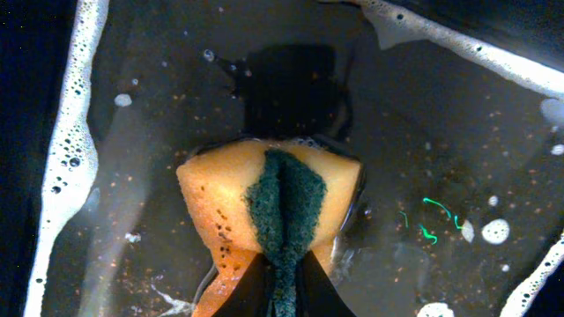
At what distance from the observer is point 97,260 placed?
0.101 meters

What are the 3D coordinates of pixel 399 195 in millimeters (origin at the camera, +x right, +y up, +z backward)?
(39, -12, -97)

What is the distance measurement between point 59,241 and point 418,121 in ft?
0.419

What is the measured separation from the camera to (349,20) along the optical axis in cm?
8.3

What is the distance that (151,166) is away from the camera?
0.305 feet

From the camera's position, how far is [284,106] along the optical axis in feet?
0.291

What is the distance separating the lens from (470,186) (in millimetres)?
97

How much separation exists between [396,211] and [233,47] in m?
0.075

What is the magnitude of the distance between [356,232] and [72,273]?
103 millimetres

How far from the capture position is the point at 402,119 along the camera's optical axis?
0.297ft

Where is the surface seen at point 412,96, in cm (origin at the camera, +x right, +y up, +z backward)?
(4.0, 2.0, -8.9)

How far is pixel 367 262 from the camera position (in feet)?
0.338

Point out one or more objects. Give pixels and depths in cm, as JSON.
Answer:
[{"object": "folded yellow-green sponge", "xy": [221, 198], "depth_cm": 8.2}]

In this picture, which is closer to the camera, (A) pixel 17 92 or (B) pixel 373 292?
(A) pixel 17 92

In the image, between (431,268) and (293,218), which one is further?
(431,268)

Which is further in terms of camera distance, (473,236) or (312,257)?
(473,236)

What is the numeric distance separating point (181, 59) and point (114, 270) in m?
0.078

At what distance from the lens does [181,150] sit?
9.2cm
